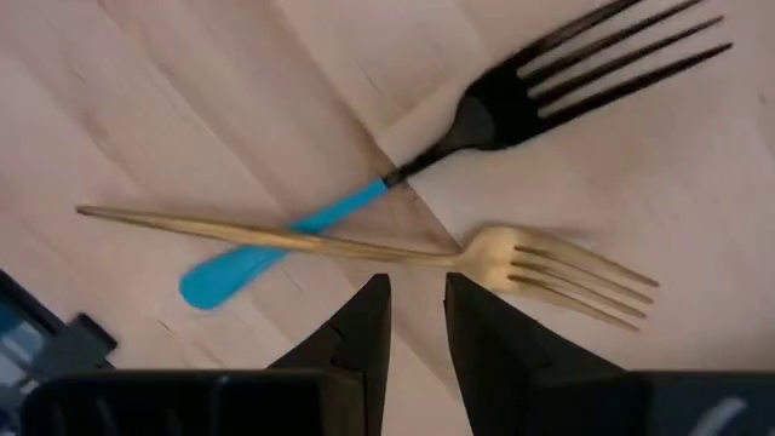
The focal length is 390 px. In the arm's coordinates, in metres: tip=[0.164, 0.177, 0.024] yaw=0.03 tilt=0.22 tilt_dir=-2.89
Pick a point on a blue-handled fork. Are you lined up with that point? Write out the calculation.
Blue-handled fork: pixel (501, 116)
Where the gripper would land: (434, 233)
Gap right in the picture ≈ 0.019 m
Gap up in the picture ≈ 0.042 m
Picture right, in the arm's axes = (cos(yaw), sin(yaw)) = (cos(0.03), sin(0.03)) = (1.000, 0.030)
Picture up, in the arm's axes = (-sin(yaw), cos(yaw)) = (-0.030, 1.000)
Move = gap right × picture right + gap up × picture up = 0.019 × (1.000, 0.030) + 0.042 × (-0.030, 1.000) = (0.018, 0.043) m
Goal = tip + move = (0.164, 0.177) + (0.018, 0.043) = (0.182, 0.220) m
Distance to move = √(0.018² + 0.043²) = 0.047 m
Lined up (within 0.02 m)? 0.047 ≥ 0.02, so no
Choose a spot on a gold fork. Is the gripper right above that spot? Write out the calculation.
Gold fork: pixel (515, 259)
Where the gripper would land: (434, 233)
Gap right in the picture ≈ 0.029 m
Gap up in the picture ≈ -0.007 m
Picture right, in the arm's axes = (cos(yaw), sin(yaw)) = (cos(0.03), sin(0.03)) = (1.000, 0.030)
Picture up, in the arm's axes = (-sin(yaw), cos(yaw)) = (-0.030, 1.000)
Move = gap right × picture right + gap up × picture up = 0.029 × (1.000, 0.030) + (-0.007) × (-0.030, 1.000) = (0.029, -0.006) m
Goal = tip + move = (0.164, 0.177) + (0.029, -0.006) = (0.193, 0.171) m
Distance to move = √(0.029² + (-0.006)²) = 0.030 m
Lined up (within 0.02 m)? 0.030 ≥ 0.02, so no
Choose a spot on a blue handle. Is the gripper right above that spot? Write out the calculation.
Blue handle: pixel (222, 274)
Where the gripper would land: (434, 233)
Gap right in the picture ≈ -0.087 m
Gap up in the picture ≈ -0.024 m
Picture right, in the arm's axes = (cos(yaw), sin(yaw)) = (cos(0.03), sin(0.03)) = (1.000, 0.030)
Picture up, in the arm's axes = (-sin(yaw), cos(yaw)) = (-0.030, 1.000)
Move = gap right × picture right + gap up × picture up = -0.087 × (1.000, 0.030) + (-0.024) × (-0.030, 1.000) = (-0.086, -0.027) m
Goal = tip + move = (0.164, 0.177) + (-0.086, -0.027) = (0.078, 0.150) m
Distance to move = √((-0.086)² + (-0.027)²) = 0.090 m
Lined up (within 0.02 m)? 0.090 ≥ 0.02, so no
